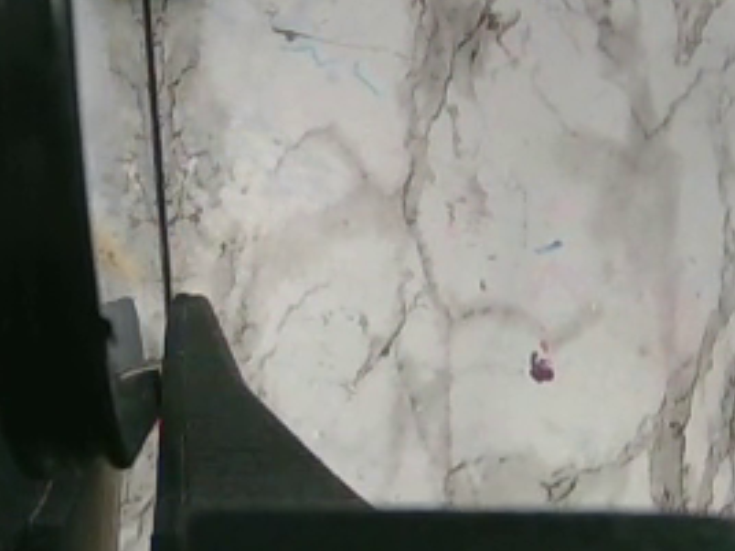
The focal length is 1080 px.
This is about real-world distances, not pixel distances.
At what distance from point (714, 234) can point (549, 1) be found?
0.09 meters

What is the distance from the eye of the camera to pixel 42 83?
6.0 centimetres

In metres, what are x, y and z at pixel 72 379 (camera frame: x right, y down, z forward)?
(-0.019, 0.007, 0.069)

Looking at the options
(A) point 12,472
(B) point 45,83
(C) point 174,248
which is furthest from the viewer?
(C) point 174,248

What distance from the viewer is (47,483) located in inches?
3.14

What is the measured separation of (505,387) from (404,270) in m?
0.05

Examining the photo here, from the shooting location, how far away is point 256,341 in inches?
10.86

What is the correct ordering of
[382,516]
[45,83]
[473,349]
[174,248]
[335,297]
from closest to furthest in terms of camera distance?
[382,516]
[45,83]
[174,248]
[335,297]
[473,349]

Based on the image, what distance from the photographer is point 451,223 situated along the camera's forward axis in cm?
31.3

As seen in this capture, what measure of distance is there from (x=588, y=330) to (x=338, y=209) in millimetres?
90

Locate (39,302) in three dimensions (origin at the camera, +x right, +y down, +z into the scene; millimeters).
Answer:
(-20, 2, 65)

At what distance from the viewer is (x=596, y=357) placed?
0.34 metres

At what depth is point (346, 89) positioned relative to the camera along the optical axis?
0.30 m

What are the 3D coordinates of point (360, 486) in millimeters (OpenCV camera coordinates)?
(-3, 54, 288)

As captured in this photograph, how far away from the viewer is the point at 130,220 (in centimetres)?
26.1

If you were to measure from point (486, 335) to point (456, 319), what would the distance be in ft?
0.04

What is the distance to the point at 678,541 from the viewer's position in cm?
3.6

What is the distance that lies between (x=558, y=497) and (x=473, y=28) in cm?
13.8

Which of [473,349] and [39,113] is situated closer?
[39,113]

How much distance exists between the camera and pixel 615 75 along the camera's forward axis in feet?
1.17

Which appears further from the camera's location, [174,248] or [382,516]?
[174,248]

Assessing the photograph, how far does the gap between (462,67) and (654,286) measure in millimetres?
93
